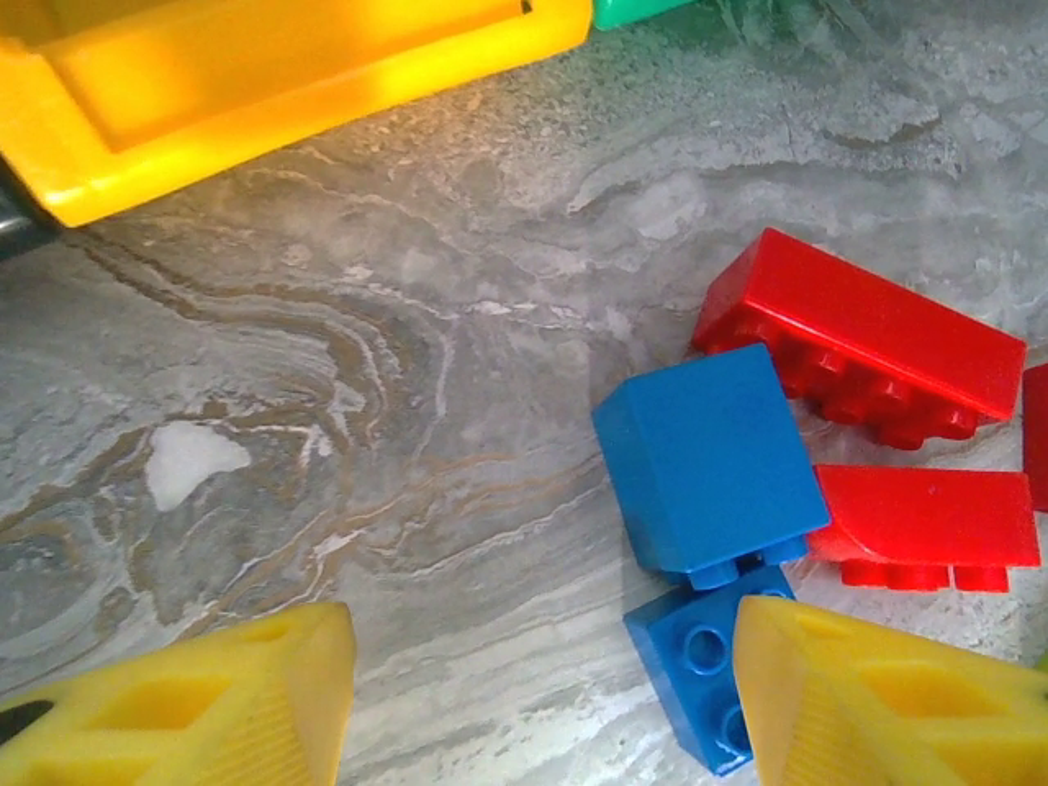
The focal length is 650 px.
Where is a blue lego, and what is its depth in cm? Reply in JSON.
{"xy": [714, 483], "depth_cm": 12.3}
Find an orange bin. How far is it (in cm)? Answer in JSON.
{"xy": [133, 99], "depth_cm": 11.6}
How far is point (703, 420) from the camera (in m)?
0.126
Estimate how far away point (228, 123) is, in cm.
12.4
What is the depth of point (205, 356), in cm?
14.8
